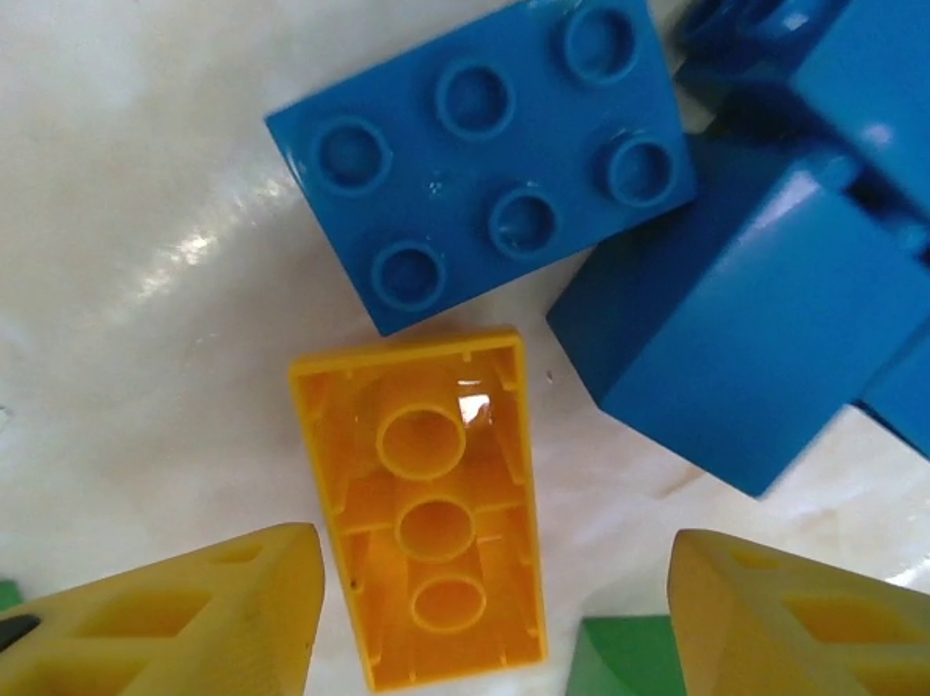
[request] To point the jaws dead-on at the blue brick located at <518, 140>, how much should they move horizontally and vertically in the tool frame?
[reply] 0.2 cm right and 6.0 cm up.
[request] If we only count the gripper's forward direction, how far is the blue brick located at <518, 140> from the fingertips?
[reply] 0.9 cm forward.
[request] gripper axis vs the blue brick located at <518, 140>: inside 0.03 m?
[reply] No.
